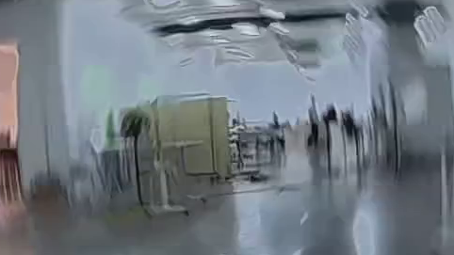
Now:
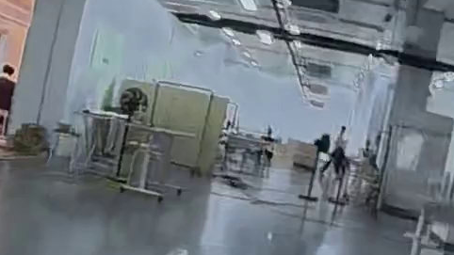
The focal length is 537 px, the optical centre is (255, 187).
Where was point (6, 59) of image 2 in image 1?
[2, 120]
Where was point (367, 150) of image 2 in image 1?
[375, 110]
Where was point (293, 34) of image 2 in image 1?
[273, 18]
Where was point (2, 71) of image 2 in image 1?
[1, 132]
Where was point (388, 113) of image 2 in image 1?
[385, 70]
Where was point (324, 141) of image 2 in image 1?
[330, 113]
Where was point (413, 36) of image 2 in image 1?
out of view
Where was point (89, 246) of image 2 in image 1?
out of view
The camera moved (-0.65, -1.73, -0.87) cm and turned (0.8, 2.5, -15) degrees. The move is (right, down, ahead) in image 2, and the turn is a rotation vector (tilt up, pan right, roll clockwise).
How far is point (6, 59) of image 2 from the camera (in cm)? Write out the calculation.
In image 1: (2, 120)
Lens distortion: too large to triangulate
Estimated depth: about 700.2 cm
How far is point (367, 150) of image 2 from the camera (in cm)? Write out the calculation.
In image 1: (375, 110)
Lens distortion: small
Without the rotation = (375, 110) rotated by (-0.8, -2.5, 15) degrees = (365, 148)
Disparity in x = 365 - 367 = -2 px, too small to triangulate
Estimated depth: about 718.1 cm
